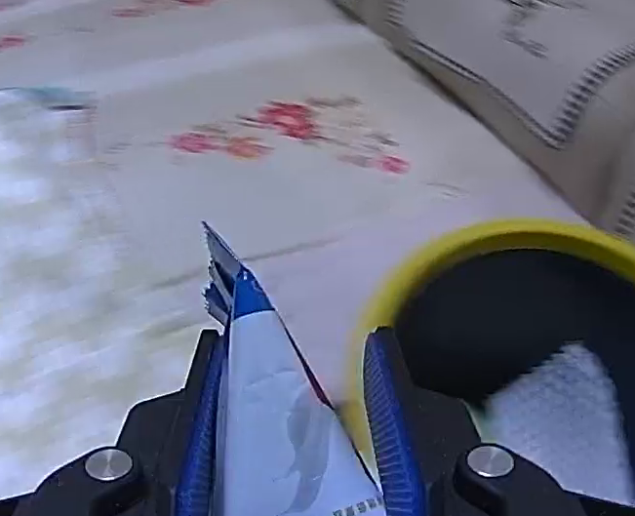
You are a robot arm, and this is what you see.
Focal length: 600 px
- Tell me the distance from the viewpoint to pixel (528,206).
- Pixel (528,206) sits about 106.1 cm away.
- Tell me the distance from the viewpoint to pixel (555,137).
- Pixel (555,137) sits about 99.7 cm away.
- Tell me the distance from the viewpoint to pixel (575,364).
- Pixel (575,364) sits about 39.3 cm away.
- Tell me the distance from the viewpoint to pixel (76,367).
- Pixel (76,367) sits about 22.7 cm away.
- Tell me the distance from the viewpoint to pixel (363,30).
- Pixel (363,30) sits about 151.2 cm away.
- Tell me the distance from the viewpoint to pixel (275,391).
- Pixel (275,391) sits about 10.8 cm away.
